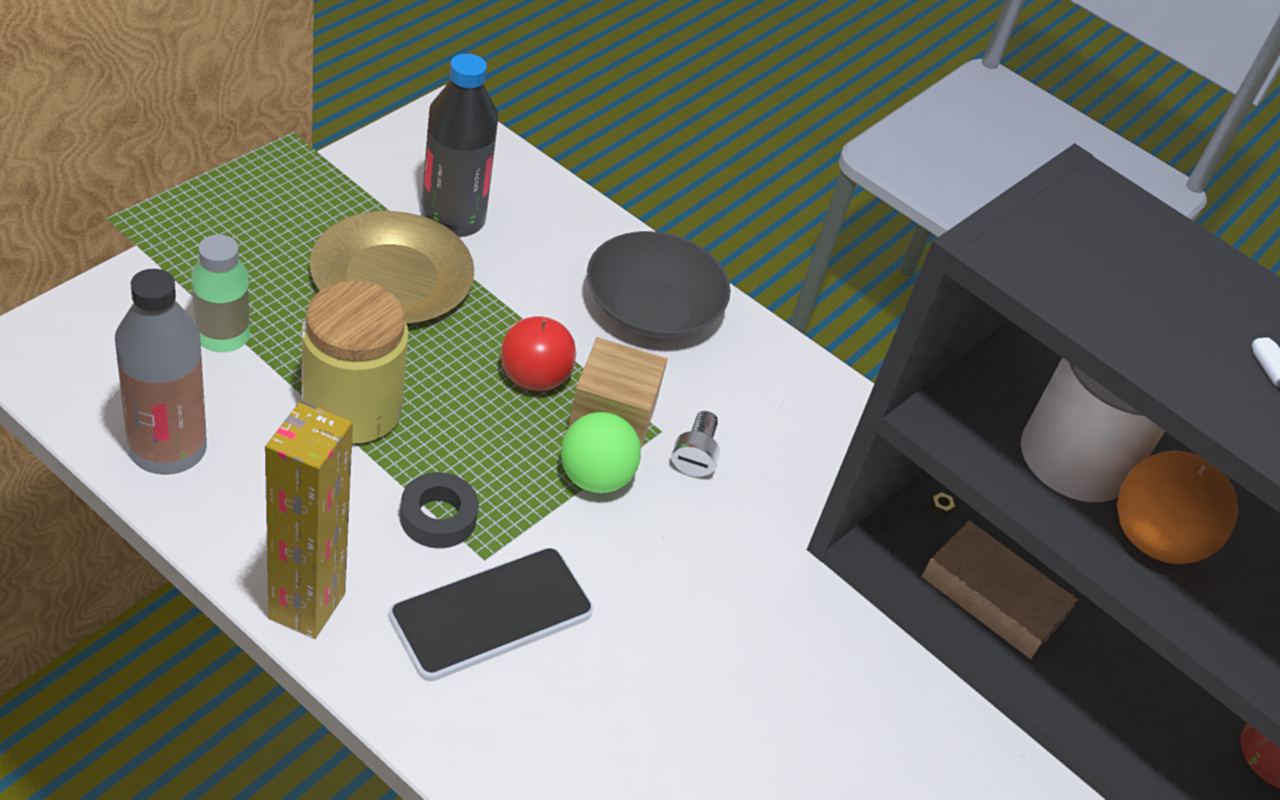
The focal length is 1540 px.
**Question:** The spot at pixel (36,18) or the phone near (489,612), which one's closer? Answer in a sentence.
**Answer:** Comparing the phone near (489,612) and the spot at pixel (36,18), the smaller distance from the camera belongs to the phone near (489,612).

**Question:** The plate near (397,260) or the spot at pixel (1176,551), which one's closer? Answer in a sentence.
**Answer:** Comparing the spot at pixel (1176,551) and the plate near (397,260), the smaller distance from the camera belongs to the spot at pixel (1176,551).

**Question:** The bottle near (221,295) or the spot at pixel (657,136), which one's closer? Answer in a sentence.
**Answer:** Comparing the spot at pixel (657,136) and the bottle near (221,295), the smaller distance from the camera belongs to the bottle near (221,295).

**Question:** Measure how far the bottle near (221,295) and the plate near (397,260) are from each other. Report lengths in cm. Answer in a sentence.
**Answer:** In the real scene, the bottle near (221,295) and the plate near (397,260) are separated by 19.3 cm, point to point.

